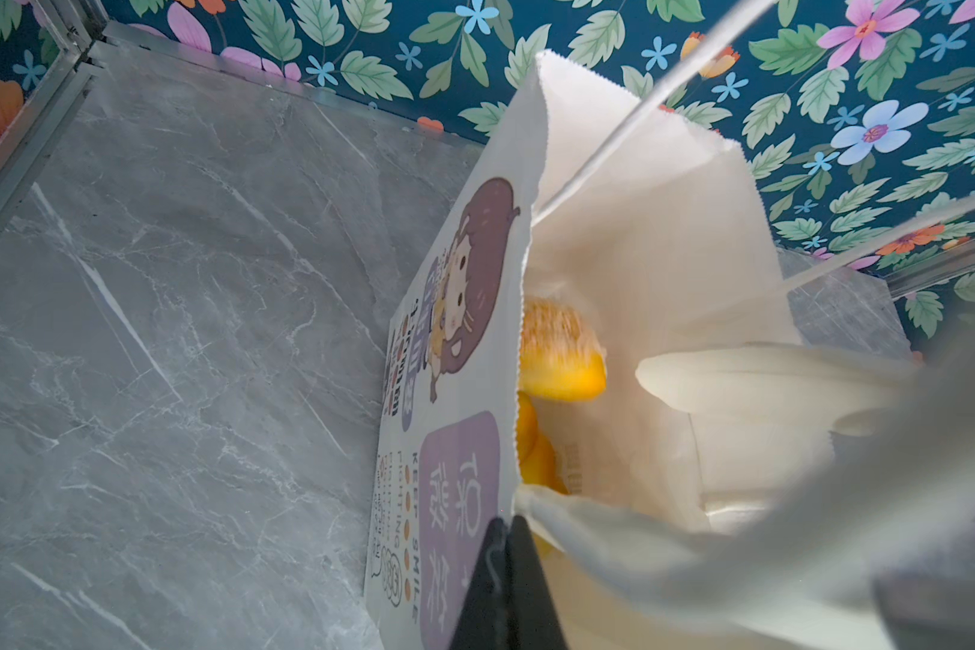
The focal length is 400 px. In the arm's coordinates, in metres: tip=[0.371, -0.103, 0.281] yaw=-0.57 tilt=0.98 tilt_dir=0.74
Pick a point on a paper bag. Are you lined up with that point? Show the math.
Paper bag: pixel (675, 204)
Going straight down, the gripper lands at: (491, 541)
Gap right in the image ~ 0.095 m
Gap up in the image ~ 0.134 m
Image right, in the arm's axes = (cos(yaw), sin(yaw)) = (cos(-0.57), sin(-0.57)) = (0.842, -0.540)
Image up, in the arm's axes = (-sin(yaw), cos(yaw)) = (0.540, 0.842)
Move = gap right * image right + gap up * image up = 0.095 * (0.842, -0.540) + 0.134 * (0.540, 0.842) = (0.152, 0.062) m
Target = tip + move = (0.371, -0.103) + (0.152, 0.062) = (0.523, -0.041) m
Distance to move = sqrt(0.152**2 + 0.062**2) = 0.164 m
Lined up (within 0.02 m)? 0.164 >= 0.02, so no
